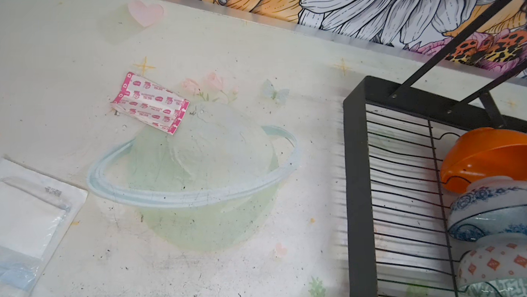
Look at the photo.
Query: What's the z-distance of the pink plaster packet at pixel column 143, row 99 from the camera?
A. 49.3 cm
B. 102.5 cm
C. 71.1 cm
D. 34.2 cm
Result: D
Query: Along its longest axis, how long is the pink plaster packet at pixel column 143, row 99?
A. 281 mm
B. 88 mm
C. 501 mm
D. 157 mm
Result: B
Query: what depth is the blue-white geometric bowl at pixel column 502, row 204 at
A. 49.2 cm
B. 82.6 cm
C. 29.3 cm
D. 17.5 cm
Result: C
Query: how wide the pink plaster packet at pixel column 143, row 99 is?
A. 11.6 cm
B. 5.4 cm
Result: B
